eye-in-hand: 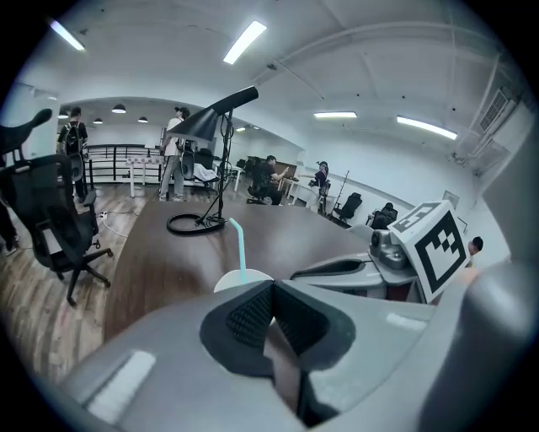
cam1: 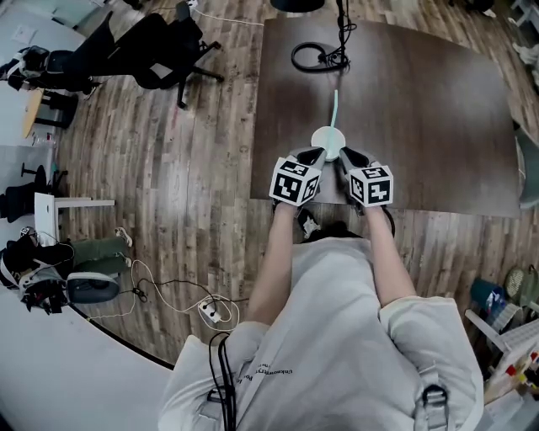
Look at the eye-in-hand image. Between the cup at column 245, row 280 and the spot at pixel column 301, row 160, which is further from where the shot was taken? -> spot at pixel column 301, row 160
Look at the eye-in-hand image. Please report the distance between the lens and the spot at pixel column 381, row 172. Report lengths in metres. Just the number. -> 2.91
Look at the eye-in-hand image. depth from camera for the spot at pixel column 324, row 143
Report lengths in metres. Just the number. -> 4.07
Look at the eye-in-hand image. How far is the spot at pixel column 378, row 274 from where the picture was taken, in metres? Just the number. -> 0.10
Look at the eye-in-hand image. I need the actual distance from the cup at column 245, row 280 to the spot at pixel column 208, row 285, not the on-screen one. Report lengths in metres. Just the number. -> 0.11
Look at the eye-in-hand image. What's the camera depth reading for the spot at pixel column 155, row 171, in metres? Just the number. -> 2.44
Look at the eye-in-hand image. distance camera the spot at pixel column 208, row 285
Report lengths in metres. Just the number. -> 0.24
